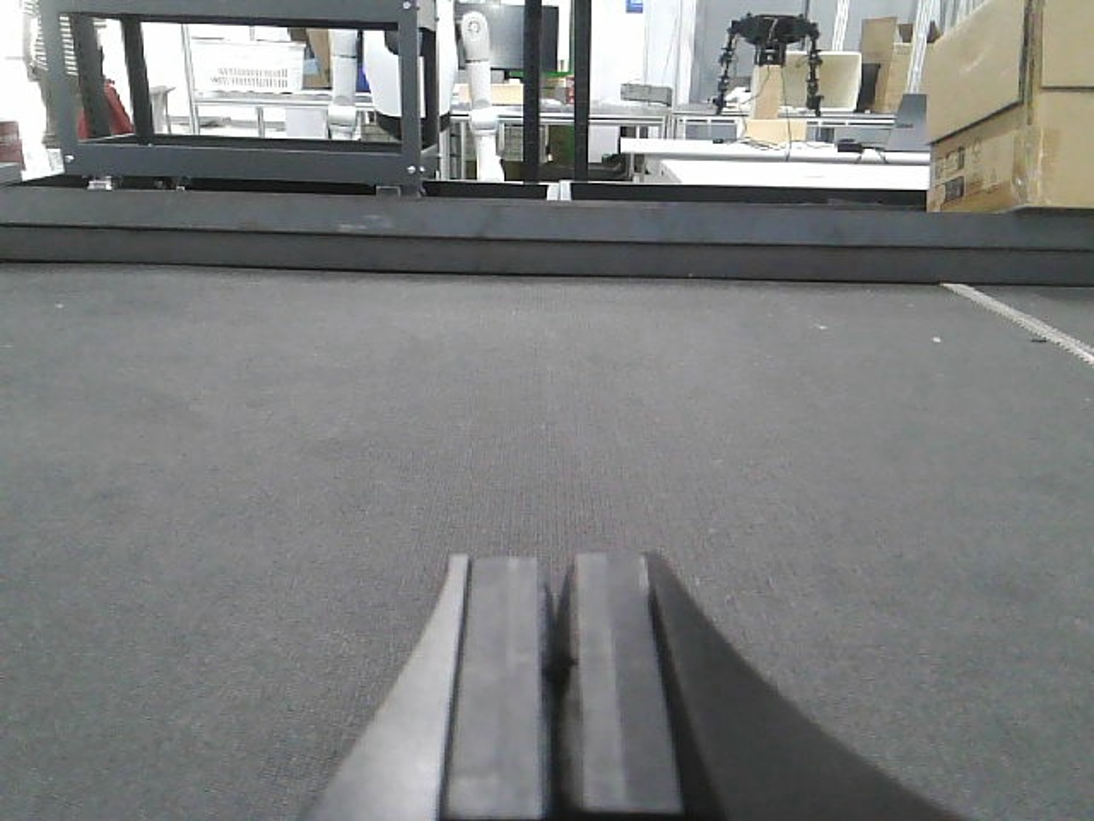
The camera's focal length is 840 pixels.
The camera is 22.5 cm above the tabletop.
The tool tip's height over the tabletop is 15.3 cm.
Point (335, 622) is 0.0 cm above the tabletop.
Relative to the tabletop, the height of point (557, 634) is 16.2 cm.
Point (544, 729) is 16.5 cm above the tabletop.
